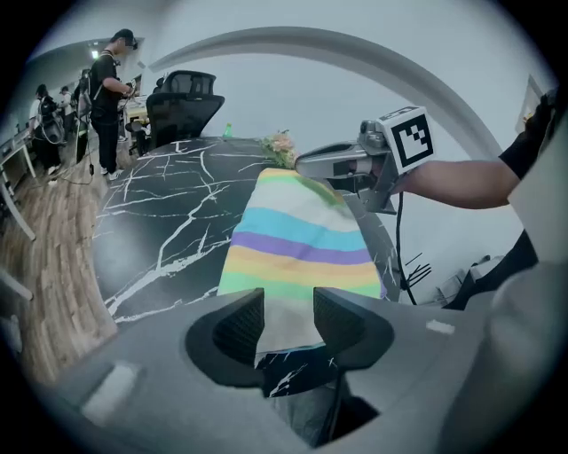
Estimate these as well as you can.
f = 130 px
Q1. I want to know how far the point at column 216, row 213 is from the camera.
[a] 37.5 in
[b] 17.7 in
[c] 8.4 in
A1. c

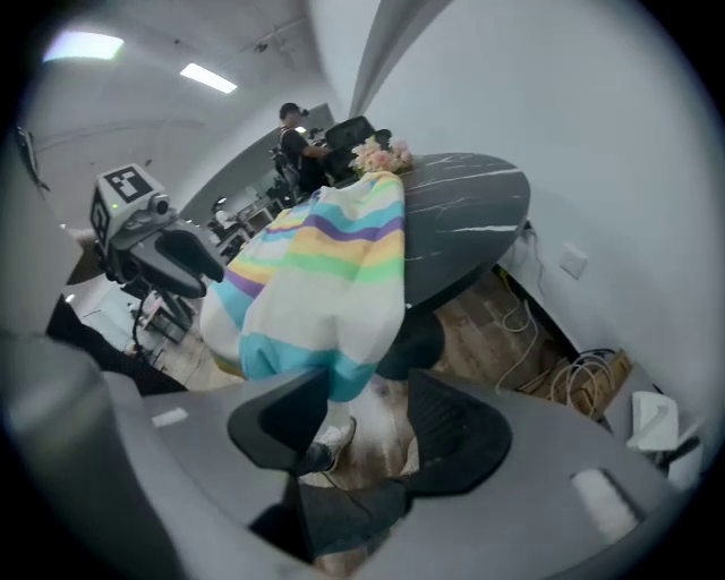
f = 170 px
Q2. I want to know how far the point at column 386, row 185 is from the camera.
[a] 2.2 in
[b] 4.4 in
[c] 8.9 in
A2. c

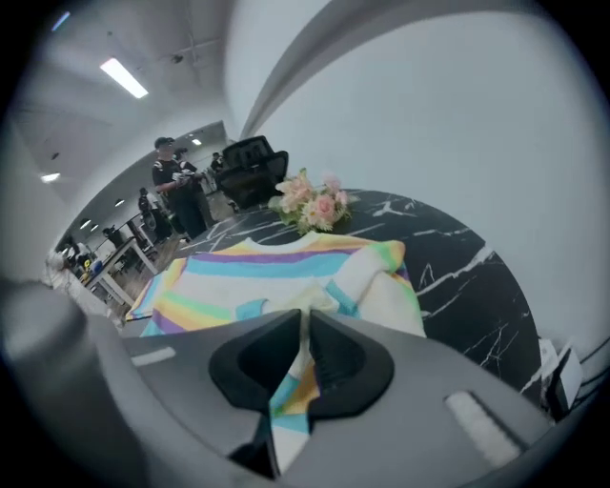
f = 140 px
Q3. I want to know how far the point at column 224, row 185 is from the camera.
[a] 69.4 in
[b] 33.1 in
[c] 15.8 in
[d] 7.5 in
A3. b

